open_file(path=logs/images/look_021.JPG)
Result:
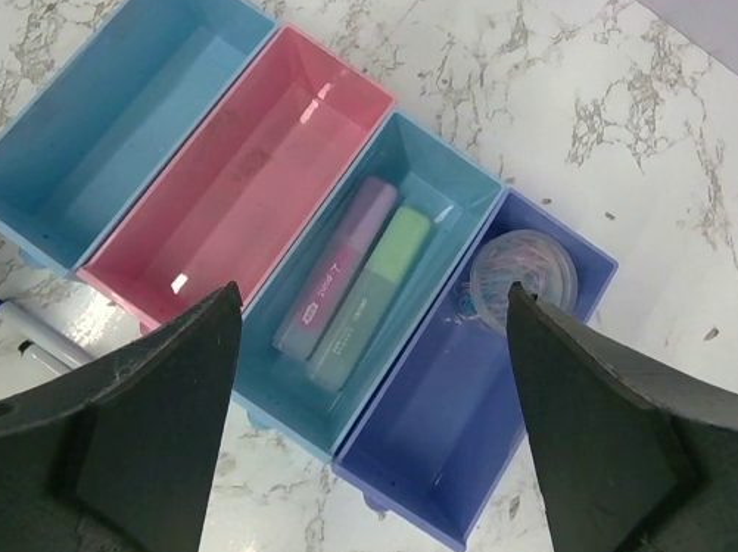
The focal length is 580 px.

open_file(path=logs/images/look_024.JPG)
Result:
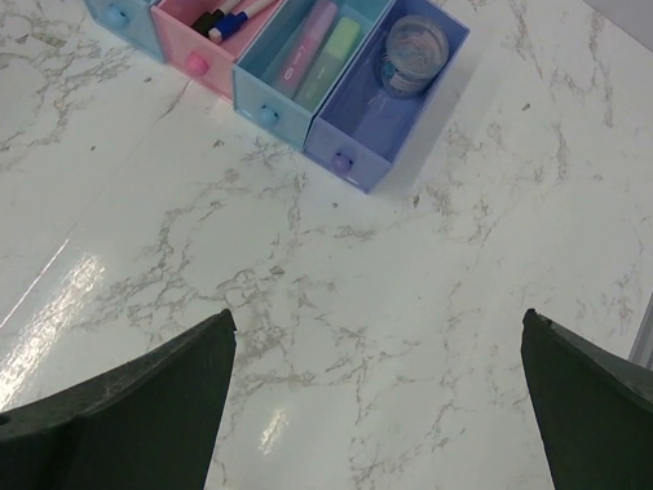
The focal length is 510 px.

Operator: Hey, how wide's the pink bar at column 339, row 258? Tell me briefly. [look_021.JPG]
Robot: It's about 2.4 cm across.
